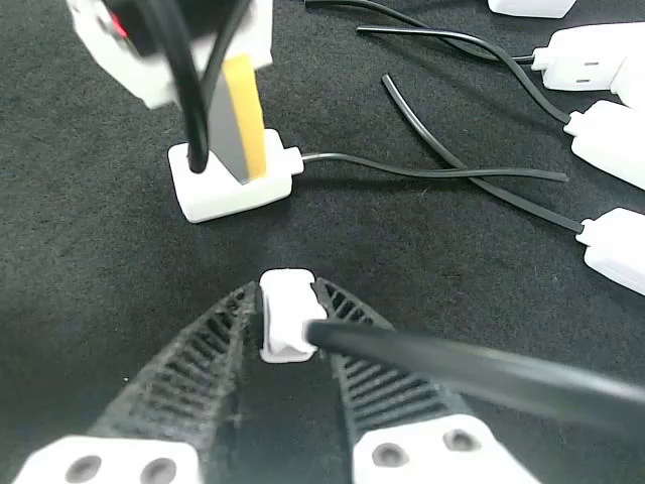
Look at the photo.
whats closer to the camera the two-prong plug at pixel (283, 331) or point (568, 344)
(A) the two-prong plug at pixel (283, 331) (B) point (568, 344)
(A)
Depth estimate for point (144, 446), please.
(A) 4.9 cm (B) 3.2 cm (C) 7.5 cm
(C)
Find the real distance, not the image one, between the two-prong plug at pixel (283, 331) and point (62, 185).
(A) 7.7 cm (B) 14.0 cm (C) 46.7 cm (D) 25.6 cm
(B)
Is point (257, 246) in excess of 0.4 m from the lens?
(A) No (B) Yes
(A)
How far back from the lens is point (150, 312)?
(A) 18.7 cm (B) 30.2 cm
(A)
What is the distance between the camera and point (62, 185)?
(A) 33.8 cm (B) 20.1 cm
(B)
